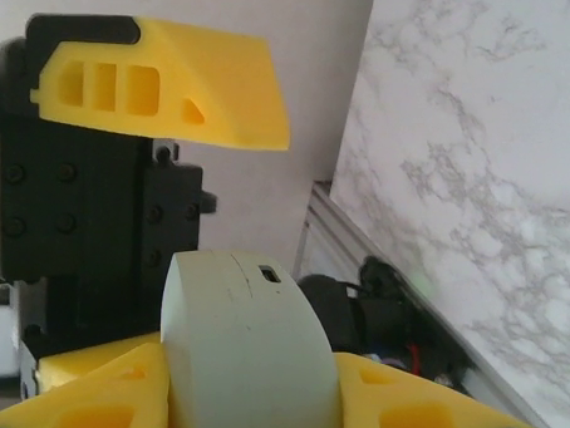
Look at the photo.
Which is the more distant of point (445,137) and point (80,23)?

Point (445,137).

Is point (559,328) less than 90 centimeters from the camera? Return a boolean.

True

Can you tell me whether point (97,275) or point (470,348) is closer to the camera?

Point (97,275).

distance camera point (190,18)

64.7 centimeters.

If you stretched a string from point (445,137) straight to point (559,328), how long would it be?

21.2 centimeters.

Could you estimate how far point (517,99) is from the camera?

42.8 centimeters.

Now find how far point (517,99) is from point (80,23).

40.6 centimeters.

